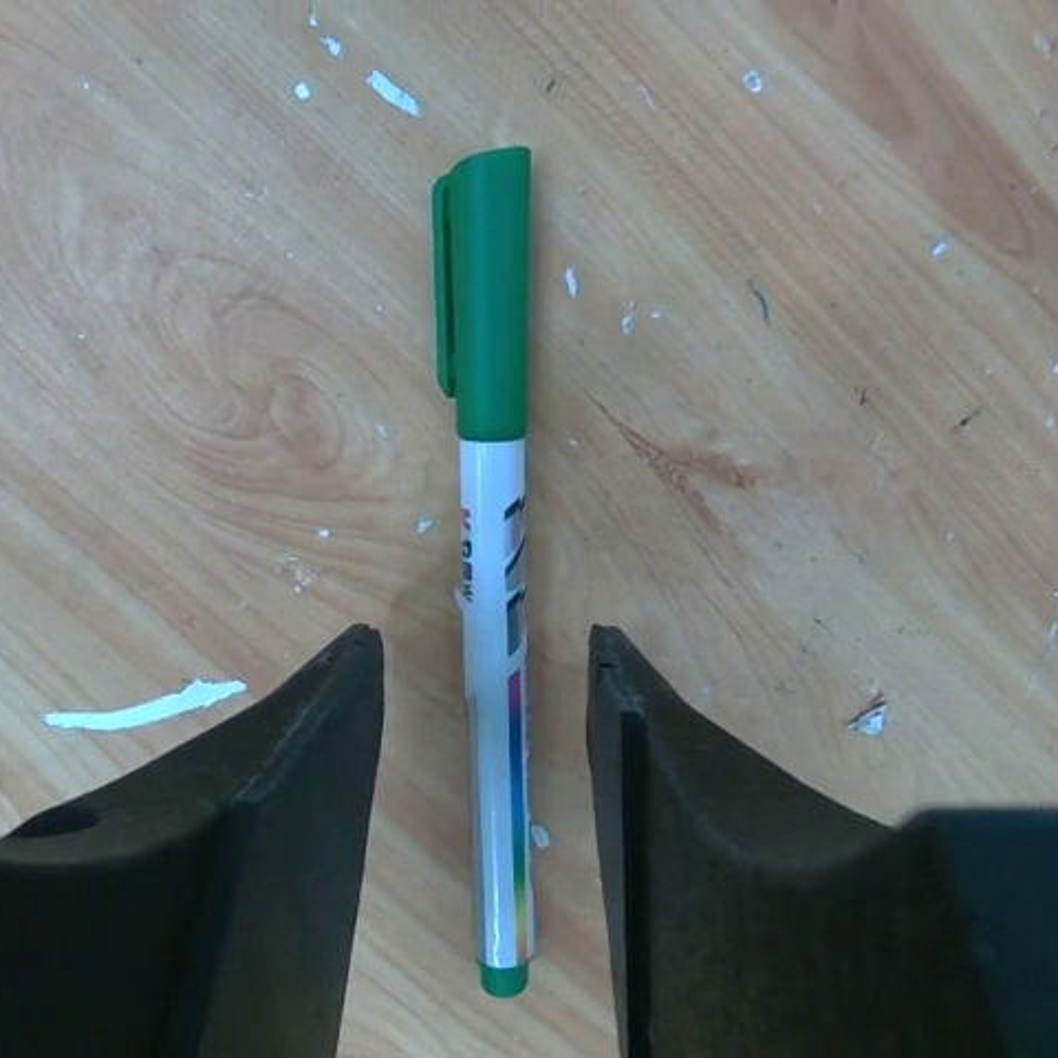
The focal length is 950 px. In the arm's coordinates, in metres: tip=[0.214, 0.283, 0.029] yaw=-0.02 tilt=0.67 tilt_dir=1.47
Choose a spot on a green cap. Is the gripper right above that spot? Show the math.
Green cap: at (481, 192)
Where the gripper would land: (484, 644)
Gap right in the image ≈ 0.000 m
Gap up in the image ≈ 0.068 m
Image right, in the arm's axes = (cos(yaw), sin(yaw)) = (cos(-0.02), sin(-0.02)) = (1.000, -0.020)
Image up, in the arm's axes = (-sin(yaw), cos(yaw)) = (0.020, 1.000)
Move = gap right × image right + gap up × image up = 0.000 × (1.000, -0.020) + 0.068 × (0.020, 1.000) = (0.001, 0.068) m
New position = tip + move = (0.214, 0.283) + (0.001, 0.068) = (0.215, 0.351) m
Distance to move = √(0.001² + 0.068²) = 0.068 m
Lined up (within 0.02 m)? 0.068 ≥ 0.02, so no
